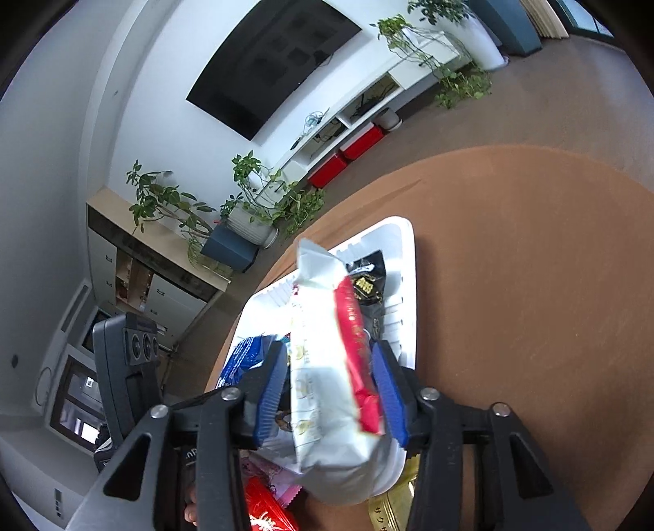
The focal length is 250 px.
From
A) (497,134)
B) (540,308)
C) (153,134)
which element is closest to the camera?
(540,308)

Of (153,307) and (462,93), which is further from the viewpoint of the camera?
(153,307)

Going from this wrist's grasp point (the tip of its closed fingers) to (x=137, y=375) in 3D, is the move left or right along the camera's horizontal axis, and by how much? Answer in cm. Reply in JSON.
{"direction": "left", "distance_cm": 9.9}

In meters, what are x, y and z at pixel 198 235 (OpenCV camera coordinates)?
(-1.418, -0.515, 2.442)

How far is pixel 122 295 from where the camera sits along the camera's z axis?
3231mm

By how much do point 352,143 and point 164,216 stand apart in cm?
214.2

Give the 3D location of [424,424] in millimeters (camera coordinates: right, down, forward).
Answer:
(31, 45, 66)

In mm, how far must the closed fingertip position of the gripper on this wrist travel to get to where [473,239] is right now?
125

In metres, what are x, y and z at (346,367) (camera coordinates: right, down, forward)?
(0.008, 0.038, 0.108)

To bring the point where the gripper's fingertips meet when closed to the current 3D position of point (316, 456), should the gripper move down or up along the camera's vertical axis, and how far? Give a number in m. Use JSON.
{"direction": "down", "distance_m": 0.035}

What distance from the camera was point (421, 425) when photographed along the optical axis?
2.58 inches

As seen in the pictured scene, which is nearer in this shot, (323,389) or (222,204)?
(323,389)

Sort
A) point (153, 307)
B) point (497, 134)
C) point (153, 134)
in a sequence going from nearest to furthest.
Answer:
point (497, 134) < point (153, 134) < point (153, 307)

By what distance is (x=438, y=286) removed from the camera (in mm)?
159

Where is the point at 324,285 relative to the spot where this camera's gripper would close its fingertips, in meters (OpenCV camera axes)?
(-0.003, -0.035, 0.003)

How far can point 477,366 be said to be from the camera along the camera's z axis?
111 mm

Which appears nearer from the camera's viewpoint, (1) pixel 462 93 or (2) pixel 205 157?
(1) pixel 462 93

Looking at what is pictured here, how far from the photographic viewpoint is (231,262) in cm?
252.8

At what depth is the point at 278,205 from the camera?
6.891ft

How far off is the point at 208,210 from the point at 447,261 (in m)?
2.527

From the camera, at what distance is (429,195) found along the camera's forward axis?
0.713 ft

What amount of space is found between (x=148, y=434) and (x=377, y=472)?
0.097 metres

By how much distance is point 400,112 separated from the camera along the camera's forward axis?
1.688 m

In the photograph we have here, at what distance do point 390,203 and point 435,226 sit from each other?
0.288ft

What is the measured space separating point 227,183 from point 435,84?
2079 millimetres

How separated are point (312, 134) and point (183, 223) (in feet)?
5.431

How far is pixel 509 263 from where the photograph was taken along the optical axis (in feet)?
0.406
